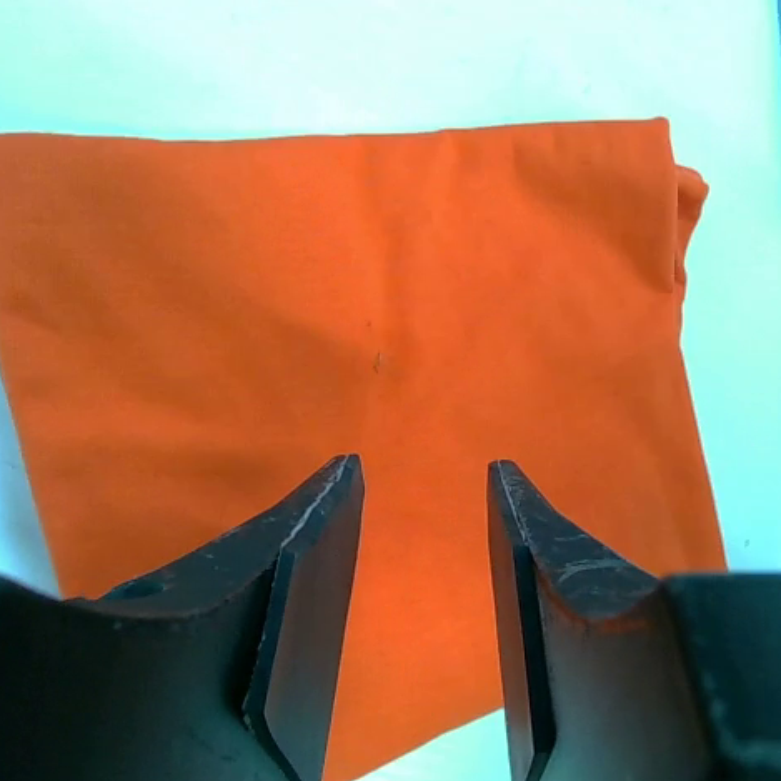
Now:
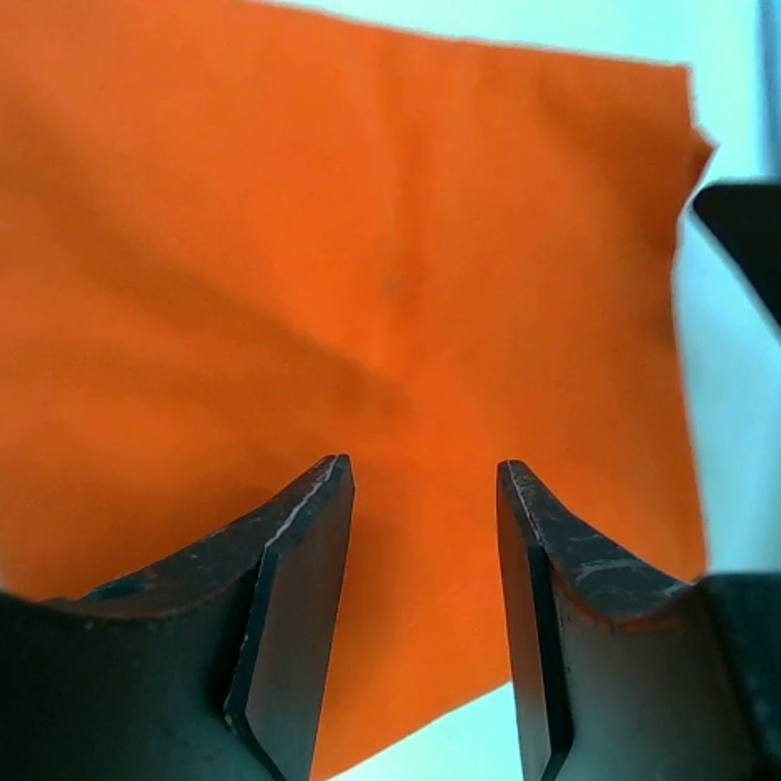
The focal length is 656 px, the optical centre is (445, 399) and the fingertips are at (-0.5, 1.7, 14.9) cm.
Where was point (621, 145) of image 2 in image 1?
[606, 200]
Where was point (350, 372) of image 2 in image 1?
[348, 438]
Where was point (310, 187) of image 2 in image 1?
[301, 285]
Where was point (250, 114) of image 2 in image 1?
[246, 232]
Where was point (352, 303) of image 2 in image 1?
[345, 379]
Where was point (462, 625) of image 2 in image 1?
[462, 652]
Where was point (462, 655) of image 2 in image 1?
[463, 678]
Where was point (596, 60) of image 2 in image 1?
[573, 126]
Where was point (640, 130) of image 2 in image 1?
[624, 183]
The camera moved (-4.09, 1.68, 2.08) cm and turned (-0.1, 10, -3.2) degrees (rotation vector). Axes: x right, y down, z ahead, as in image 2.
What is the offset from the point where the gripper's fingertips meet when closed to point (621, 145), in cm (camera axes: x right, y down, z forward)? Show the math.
In image 1: (606, 200)
Lens distortion: small
Without the rotation = (606, 200) rotated by (0.1, -10, 3.2) degrees = (499, 210)
Disparity in x = 499 - 621 = -122 px
Pixels from centre = 499 - 445 = 54 px
Depth = (focal length * move right - pixels from centre * move ahead) / disparity = (656 * (-4.09) - 54 * 2.08) / (-122) = (-2683.04 - 112.32) / (-122) = -2795.36 / (-122) = 22.9 cm
Right of the camera = (x - centre x) * depth / focal length = (621 - 445) * 22.9 / 656 = 6.1 cm
Down from the camera = (y - centre y) * depth / focal length = (145 - 399) * 22.9 / 656 = -8.9 cm
From the fingertips = (right, down, depth) - fingertips = (6.1, -8.9, 22.9) - (-0.5, 1.7, 14.9) = (6.6, -10.6, 8.0) cm
Between the fingers? no
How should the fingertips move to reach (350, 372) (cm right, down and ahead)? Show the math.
In image 1: (348, 438)
Lens distortion: small
Without the rotation = (348, 438) rotated by (0.1, -10, 3.2) degrees = (225, 429)
Disparity in x = 225 - 350 = -125 px
Pixels from centre = 225 - 445 = -220 px
Depth = (focal length * move right - pixels from centre * move ahead) / disparity = (656 * (-4.09) - (-220) * 2.08) / (-125) = (-2683.04 - (-457.6)) / (-125) = -2225.44 / (-125) = 17.8 cm
Right of the camera = (x - centre x) * depth / focal length = (350 - 445) * 17.8 / 656 = -2.6 cm
Down from the camera = (y - centre y) * depth / focal length = (372 - 399) * 17.8 / 656 = -0.7 cm
From the fingertips = (right, down, depth) - fingertips = (-2.6, -0.7, 17.8) - (-0.5, 1.7, 14.9) = (-2.1, -2.4, 2.9) cm
Between the fingers? no
